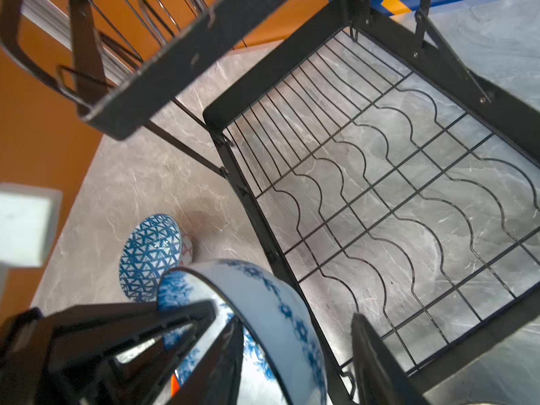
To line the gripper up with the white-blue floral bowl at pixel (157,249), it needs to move 22.4 centimetres to the left.
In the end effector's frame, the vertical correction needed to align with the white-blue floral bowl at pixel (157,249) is 15.3 centimetres down.
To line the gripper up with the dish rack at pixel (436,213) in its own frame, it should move 16.5 centimetres to the right and 4.7 centimetres down.
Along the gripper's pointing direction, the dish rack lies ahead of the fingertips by 16.3 centimetres.
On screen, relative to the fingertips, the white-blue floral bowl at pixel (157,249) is higher.
